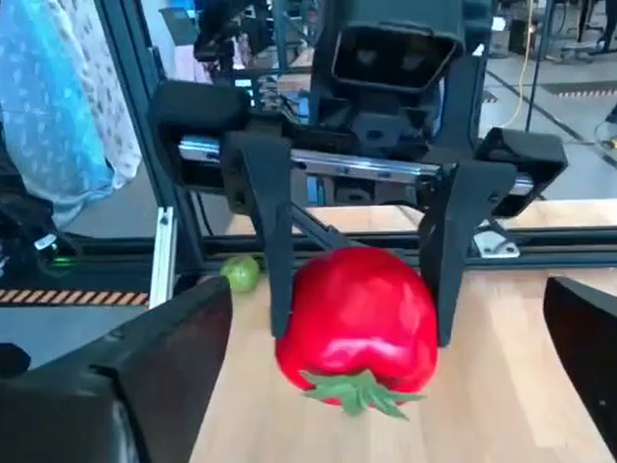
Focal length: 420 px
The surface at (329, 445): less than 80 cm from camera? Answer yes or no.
yes
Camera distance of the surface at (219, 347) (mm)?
Approximately 100 mm.
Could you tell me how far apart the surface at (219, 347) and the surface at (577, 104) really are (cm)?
~455.6 cm
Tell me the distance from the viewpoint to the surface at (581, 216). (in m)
About 0.623 m from the camera.
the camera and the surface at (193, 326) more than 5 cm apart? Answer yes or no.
yes
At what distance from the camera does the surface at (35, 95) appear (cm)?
Depth: 264.3 cm.
